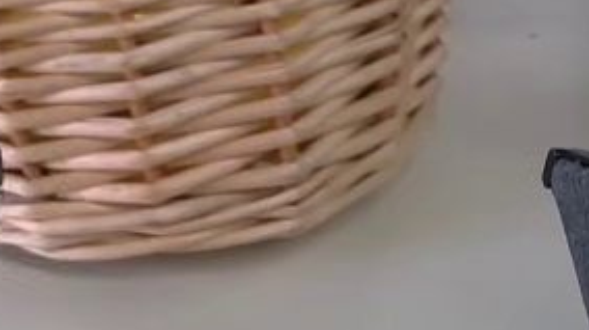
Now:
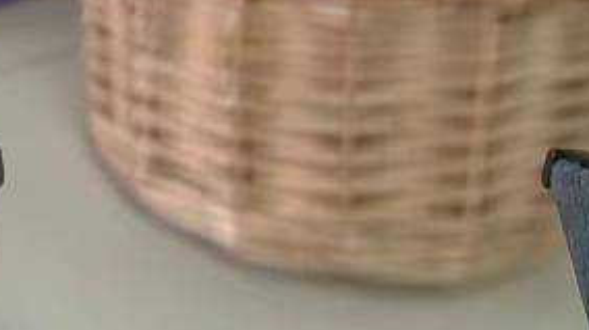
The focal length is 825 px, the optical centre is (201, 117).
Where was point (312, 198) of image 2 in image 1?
[113, 175]
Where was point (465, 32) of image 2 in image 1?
out of view
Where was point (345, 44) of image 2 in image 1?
out of view
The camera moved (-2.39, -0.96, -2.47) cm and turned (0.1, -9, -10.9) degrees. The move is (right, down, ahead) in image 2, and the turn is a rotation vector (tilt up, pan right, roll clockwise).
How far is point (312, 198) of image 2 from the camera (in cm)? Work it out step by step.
Same point in image 1: (113, 175)
Lens distortion: small
With the camera's turn undone = (113, 175) rotated by (-0.1, 9, 10.9) degrees = (233, 171)
Disparity in x = 233 - 312 = -79 px
Pixels from centre = 233 - 201 = 32 px
Depth = (focal length · move right - pixels from centre · move ahead) / disparity = (825 · (-2.39) - 32 · (-2.47)) / (-79) = (-1971.75 - (-79.04)) / (-79) = -1892.71 / (-79) = 24.0 cm
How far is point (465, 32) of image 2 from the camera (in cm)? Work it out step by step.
Same point in image 1: out of view, so can't triangulate
Depth by eye ≈ 21.0 cm
